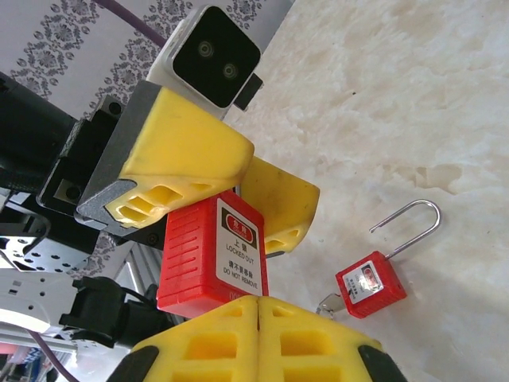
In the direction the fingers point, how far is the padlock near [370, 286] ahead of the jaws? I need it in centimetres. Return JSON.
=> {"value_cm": 12.7}
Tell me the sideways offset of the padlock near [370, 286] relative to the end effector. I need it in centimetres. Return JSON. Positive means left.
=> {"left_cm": -9.4}
